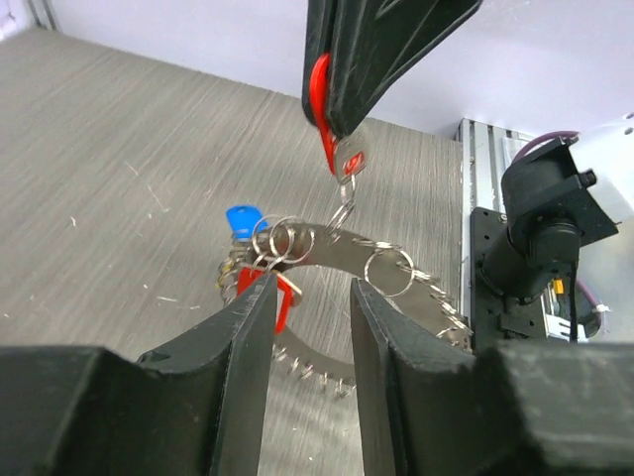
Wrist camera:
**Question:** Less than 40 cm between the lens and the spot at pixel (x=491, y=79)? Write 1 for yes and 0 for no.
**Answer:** 0

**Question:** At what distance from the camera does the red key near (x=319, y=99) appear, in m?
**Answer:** Depth: 0.127 m.

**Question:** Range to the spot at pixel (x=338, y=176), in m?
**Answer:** It's 0.148 m away.

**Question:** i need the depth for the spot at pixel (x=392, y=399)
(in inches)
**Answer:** It's roughly 2.7 in from the lens.

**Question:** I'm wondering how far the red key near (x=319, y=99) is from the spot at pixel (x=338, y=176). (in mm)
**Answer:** Roughly 31 mm in a straight line.

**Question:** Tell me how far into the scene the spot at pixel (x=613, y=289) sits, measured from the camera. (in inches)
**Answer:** About 16.9 in.

